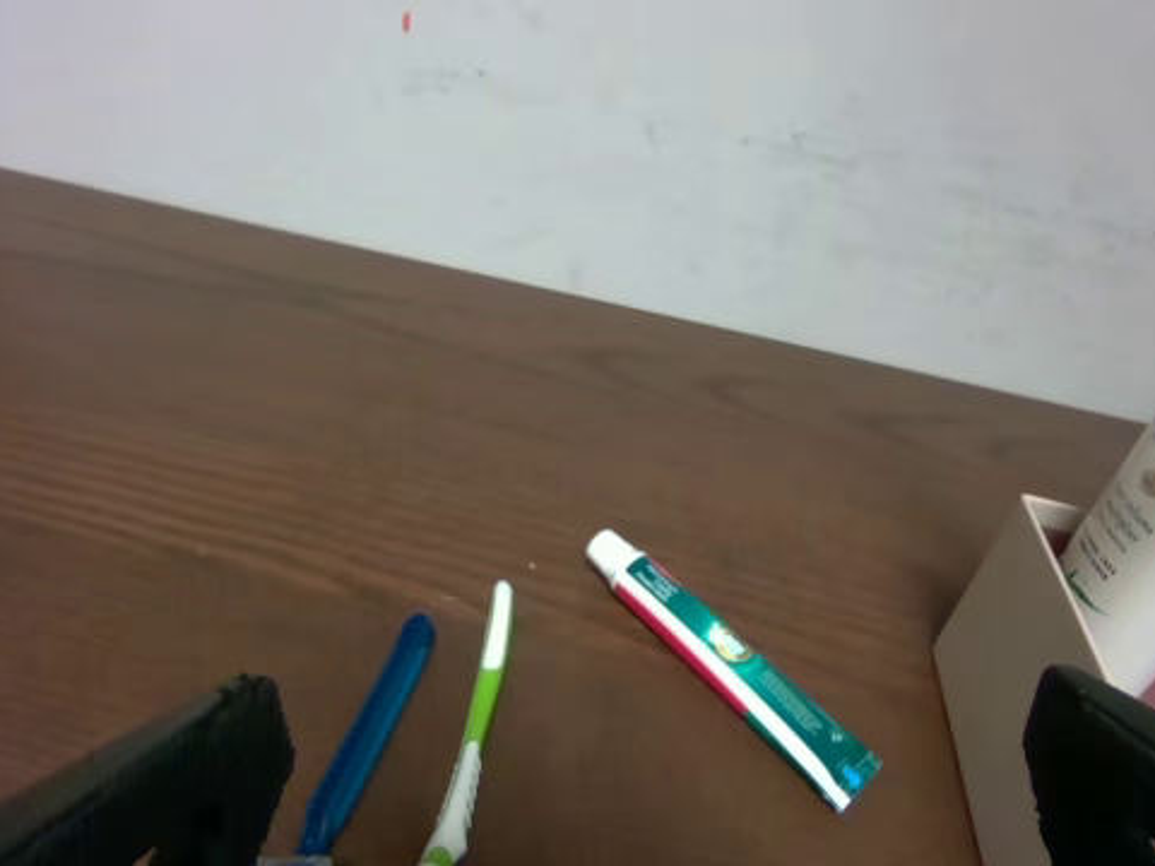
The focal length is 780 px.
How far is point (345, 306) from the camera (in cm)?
52.1
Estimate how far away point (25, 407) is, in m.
0.37
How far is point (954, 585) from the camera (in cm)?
40.2
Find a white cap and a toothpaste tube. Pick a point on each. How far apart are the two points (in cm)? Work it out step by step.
White cap: pixel (609, 552), depth ≈ 34.2 cm
Toothpaste tube: pixel (821, 749), depth ≈ 28.6 cm
Offset in the image plane ≈ 10.3 cm
Depth offset = 34.2 − 28.6 = 5.6 cm
Straight-line distance = √(offset in the image plane² + depth offset²) = √(10.3² + 5.6²) = 11.7 cm
